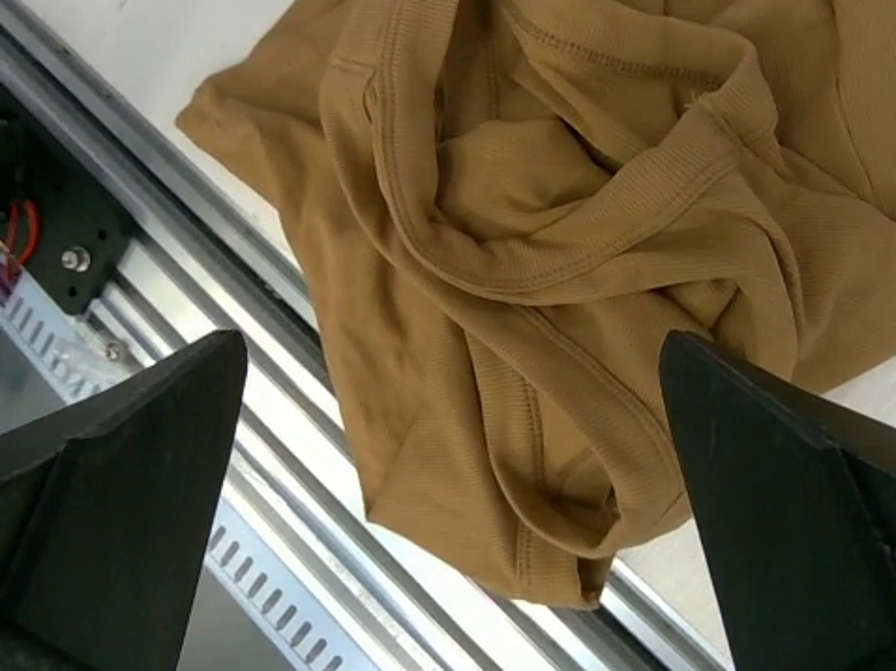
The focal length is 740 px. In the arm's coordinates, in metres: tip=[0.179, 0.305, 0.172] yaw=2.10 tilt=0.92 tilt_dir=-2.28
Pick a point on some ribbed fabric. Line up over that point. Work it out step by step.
Ribbed fabric: pixel (604, 100)
Where the gripper would land: (590, 302)
Offset right in the picture ≈ 0.003 m
Offset up in the picture ≈ 0.072 m
Picture right, in the arm's axes = (cos(yaw), sin(yaw)) = (cos(2.10), sin(2.10)) = (-0.505, 0.863)
Picture up, in the arm's axes = (-sin(yaw), cos(yaw)) = (-0.863, -0.505)
Move = offset right · picture right + offset up · picture up = 0.003 · (-0.505, 0.863) + 0.072 · (-0.863, -0.505) = (-0.064, -0.034) m
New position = tip + move = (0.179, 0.305) + (-0.064, -0.034) = (0.115, 0.271) m
Length of the move = √((-0.064)² + (-0.034)²) = 0.072 m
Lined up already (within 0.02 m)? 0.072 ≥ 0.02, so no
